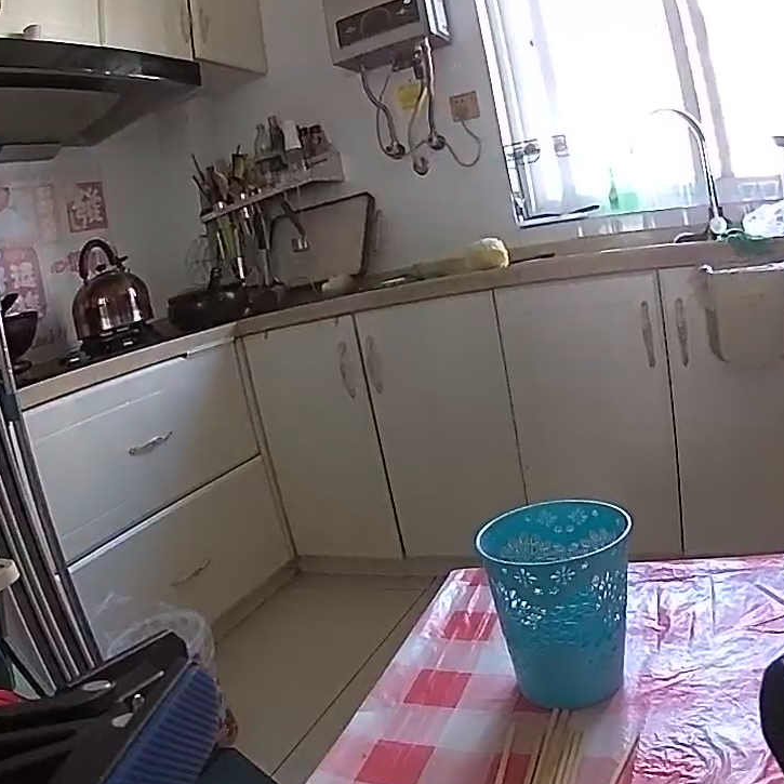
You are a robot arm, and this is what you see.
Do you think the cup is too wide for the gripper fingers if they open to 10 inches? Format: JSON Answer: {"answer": false}
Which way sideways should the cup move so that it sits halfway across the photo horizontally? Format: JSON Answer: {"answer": "left"}
